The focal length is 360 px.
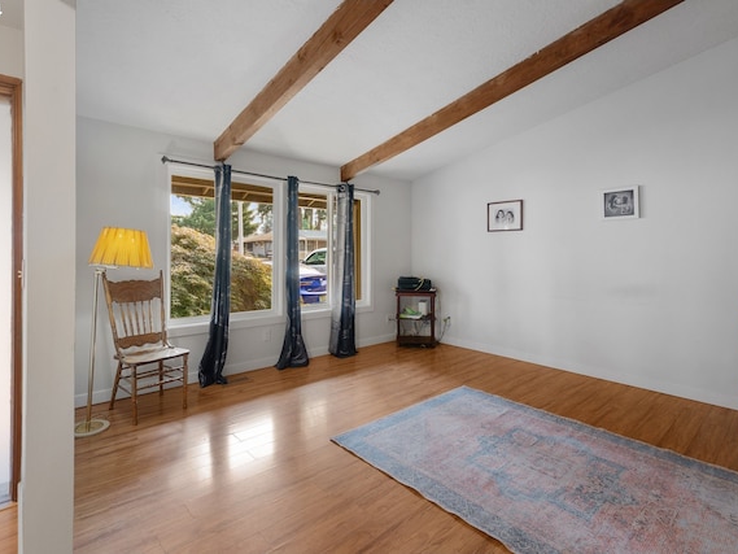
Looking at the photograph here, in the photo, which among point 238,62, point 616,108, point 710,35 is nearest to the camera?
point 238,62

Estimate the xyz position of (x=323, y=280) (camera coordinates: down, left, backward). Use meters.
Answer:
(0.05, 0.60, -4.71)

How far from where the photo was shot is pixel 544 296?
4.19 m

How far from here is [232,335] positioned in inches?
147

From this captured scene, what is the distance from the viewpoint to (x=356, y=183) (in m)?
4.85

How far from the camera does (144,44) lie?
2.19 metres

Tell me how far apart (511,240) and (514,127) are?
130cm

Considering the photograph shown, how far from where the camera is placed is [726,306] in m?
3.09

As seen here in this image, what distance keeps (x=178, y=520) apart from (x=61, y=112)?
5.80 feet

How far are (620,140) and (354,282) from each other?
3177 mm

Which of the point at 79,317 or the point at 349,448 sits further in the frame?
the point at 79,317

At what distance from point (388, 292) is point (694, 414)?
341 centimetres

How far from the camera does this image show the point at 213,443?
2.35m

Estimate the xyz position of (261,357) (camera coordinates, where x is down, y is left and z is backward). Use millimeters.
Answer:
(887, 1194, -3940)

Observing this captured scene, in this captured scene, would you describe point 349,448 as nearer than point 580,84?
Yes

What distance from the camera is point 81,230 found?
278cm

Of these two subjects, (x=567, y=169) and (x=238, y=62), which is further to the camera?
(x=567, y=169)

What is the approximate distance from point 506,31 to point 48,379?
324cm

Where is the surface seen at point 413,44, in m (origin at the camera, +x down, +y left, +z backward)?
(-1.66, -0.31, -2.59)

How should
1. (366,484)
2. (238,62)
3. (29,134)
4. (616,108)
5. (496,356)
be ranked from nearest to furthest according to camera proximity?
(29,134)
(366,484)
(238,62)
(616,108)
(496,356)

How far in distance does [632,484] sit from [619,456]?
30 centimetres

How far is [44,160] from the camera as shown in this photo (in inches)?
46.7

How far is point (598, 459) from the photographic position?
2226 millimetres
